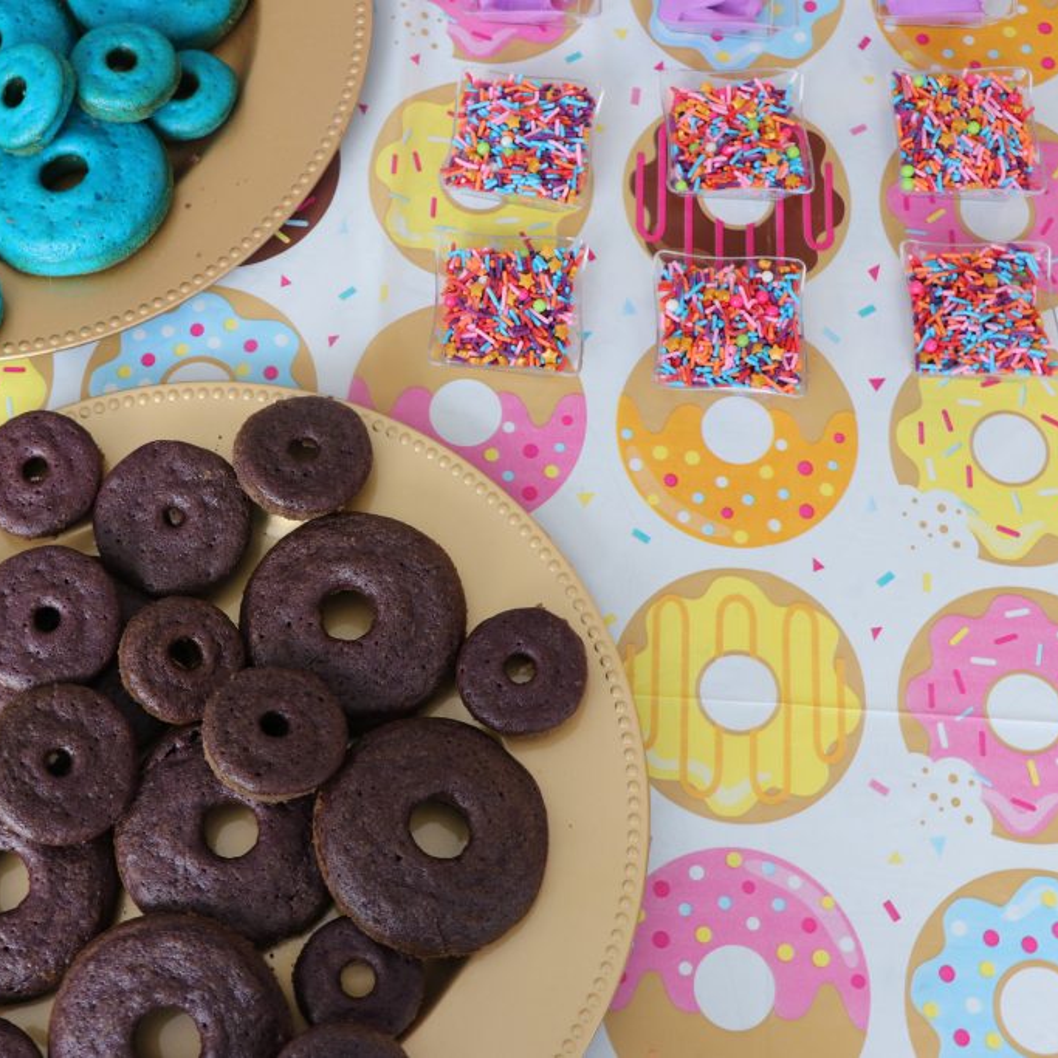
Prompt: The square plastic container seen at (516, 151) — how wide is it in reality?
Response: around 5.8 centimeters

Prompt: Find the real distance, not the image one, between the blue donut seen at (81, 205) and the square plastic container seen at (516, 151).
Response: around 19.1 centimeters

